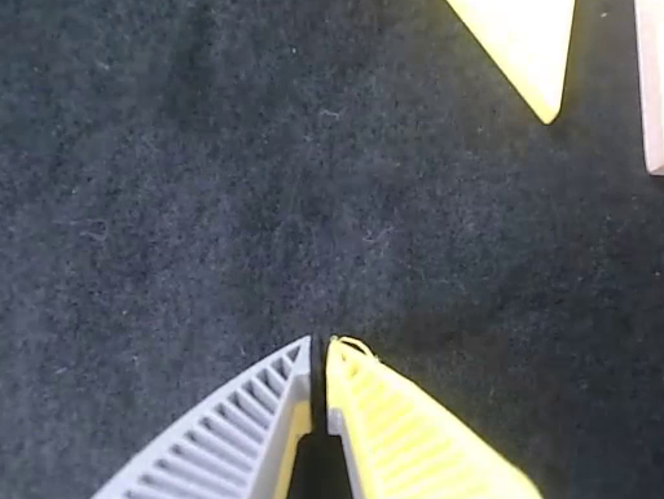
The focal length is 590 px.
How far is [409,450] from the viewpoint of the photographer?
0.297ft

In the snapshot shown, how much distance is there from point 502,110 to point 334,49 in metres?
0.040

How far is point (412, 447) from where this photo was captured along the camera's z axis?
0.299 ft

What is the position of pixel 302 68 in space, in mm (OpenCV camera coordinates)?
(-7, -41, 136)

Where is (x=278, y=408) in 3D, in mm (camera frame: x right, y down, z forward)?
(-9, 28, 104)

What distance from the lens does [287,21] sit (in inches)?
5.38

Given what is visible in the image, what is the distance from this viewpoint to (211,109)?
13.7 centimetres

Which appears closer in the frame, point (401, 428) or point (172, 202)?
point (401, 428)

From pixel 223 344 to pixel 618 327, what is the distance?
0.279 feet

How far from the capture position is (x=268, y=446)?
0.312 ft

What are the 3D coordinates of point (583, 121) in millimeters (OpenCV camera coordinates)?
(55, -28, 129)

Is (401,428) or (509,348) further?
(509,348)

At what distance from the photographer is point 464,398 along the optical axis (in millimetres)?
125

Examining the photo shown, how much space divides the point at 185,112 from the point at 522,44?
0.077 metres

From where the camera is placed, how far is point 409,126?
13.2 cm

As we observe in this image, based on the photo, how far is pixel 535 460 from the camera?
0.122 metres

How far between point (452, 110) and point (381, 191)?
2.4 cm

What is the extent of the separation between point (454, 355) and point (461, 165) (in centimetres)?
4.2

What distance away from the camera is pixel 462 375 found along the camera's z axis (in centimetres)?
12.6

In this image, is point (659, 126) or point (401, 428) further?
point (659, 126)

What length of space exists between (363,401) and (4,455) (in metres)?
0.085
